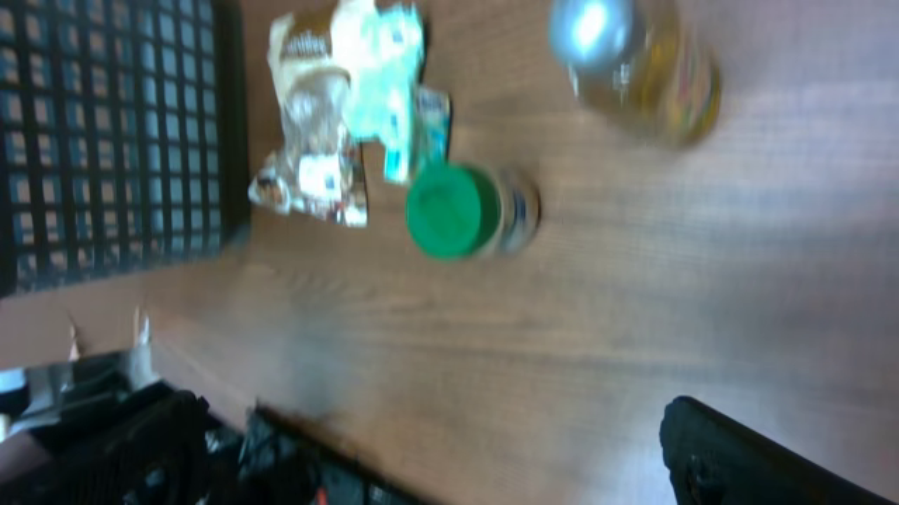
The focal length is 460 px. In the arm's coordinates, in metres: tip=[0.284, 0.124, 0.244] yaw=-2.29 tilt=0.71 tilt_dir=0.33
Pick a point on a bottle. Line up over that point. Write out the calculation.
Bottle: at (472, 205)
Spot straight below the gripper: (676, 275)
Gap right in the picture ≈ -0.107 m
Gap up in the picture ≈ 0.045 m
Picture right, in the arm's axes = (cos(yaw), sin(yaw)) = (cos(-2.29), sin(-2.29)) = (-0.659, -0.752)
Picture up, in the arm's axes = (-sin(yaw), cos(yaw)) = (0.752, -0.659)
Move = gap right * picture right + gap up * picture up = -0.107 * (-0.659, -0.752) + 0.045 * (0.752, -0.659) = (0.104, 0.051) m
Target = tip + move = (0.284, 0.124) + (0.104, 0.051) = (0.388, 0.175) m
Length of the move = sqrt(0.104^2 + 0.051^2) = 0.116 m
Lined up before the move (within 0.02 m)? 0.116 >= 0.02, so no
